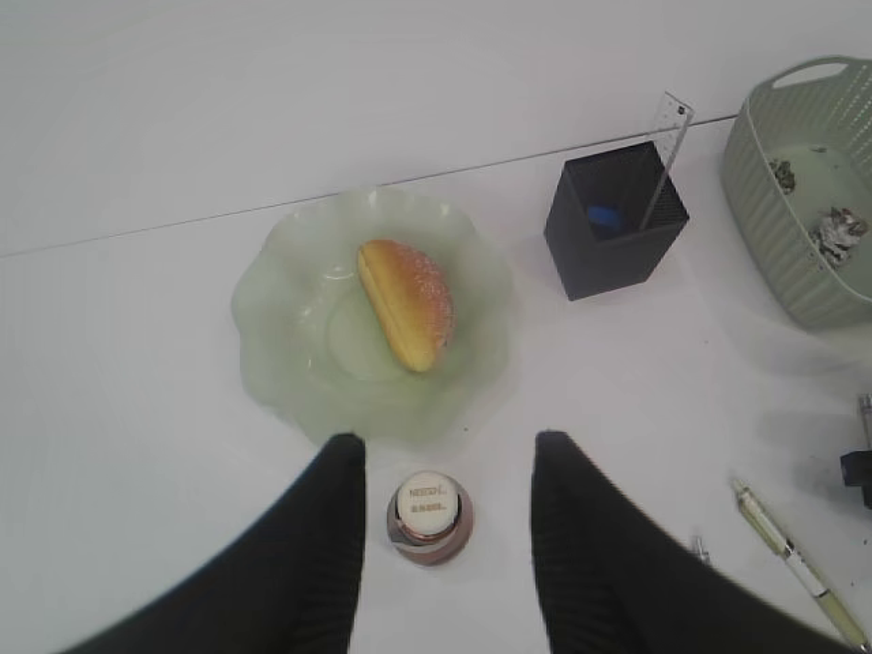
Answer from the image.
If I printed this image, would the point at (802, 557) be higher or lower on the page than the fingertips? lower
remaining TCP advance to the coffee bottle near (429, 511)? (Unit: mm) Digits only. 186
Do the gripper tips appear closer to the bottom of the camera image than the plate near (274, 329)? yes
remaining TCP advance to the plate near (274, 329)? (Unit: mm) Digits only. 383
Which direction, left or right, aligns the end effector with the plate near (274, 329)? left
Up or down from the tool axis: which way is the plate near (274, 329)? down
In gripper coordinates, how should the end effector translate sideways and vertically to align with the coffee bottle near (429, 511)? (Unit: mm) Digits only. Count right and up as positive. [-8, -153]
